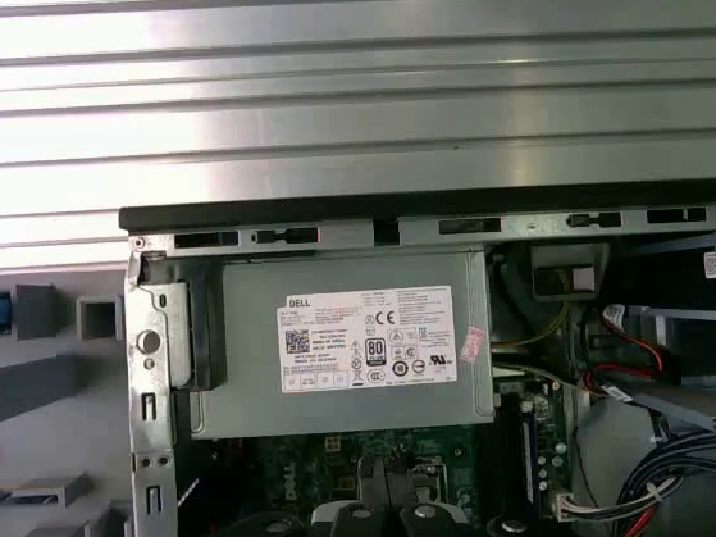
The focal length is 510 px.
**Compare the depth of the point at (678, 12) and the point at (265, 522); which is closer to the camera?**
The point at (265, 522).

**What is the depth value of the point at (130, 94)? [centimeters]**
Roughly 38.3 cm.

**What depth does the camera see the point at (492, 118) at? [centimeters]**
Roughly 39.1 cm.

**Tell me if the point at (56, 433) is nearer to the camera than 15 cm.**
No.

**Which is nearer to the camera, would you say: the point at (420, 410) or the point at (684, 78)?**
The point at (420, 410).

